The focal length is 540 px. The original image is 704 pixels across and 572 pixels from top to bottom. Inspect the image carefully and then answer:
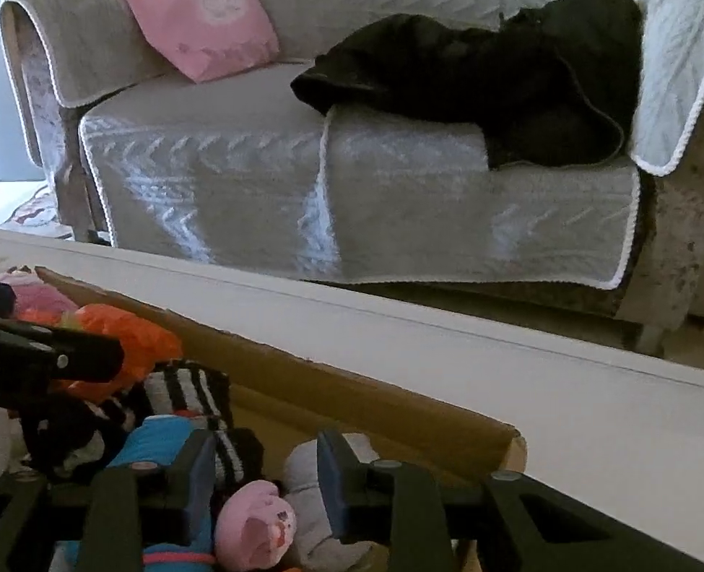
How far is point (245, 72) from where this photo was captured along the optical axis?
129.6 cm

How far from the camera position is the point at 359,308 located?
0.363m

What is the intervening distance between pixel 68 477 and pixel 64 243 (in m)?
0.322

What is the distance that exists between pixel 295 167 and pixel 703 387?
0.829 m

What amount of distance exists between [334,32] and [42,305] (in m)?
1.333

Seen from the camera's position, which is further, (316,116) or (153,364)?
(316,116)

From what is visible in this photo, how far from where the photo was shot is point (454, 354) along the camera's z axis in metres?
0.326

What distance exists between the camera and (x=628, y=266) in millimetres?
922

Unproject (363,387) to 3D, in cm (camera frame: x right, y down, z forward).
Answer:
(0.6, 4.5, 23.6)

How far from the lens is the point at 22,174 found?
1.917 metres

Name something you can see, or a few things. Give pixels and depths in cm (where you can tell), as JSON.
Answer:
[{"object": "small pink cat-faced toy", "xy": [255, 530], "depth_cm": 16.6}, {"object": "box", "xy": [414, 411], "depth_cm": 22.7}, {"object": "grey-white plush", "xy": [320, 518]}]

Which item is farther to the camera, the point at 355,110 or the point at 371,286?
the point at 371,286

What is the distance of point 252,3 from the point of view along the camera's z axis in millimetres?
1332

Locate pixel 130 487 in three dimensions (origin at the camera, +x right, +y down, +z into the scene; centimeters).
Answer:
(-3.7, 3.4, 8.1)

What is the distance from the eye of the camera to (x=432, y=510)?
8.0cm

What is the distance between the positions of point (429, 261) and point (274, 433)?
79.0 cm

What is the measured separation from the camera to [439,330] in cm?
34.5

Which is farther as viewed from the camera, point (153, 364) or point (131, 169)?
point (131, 169)
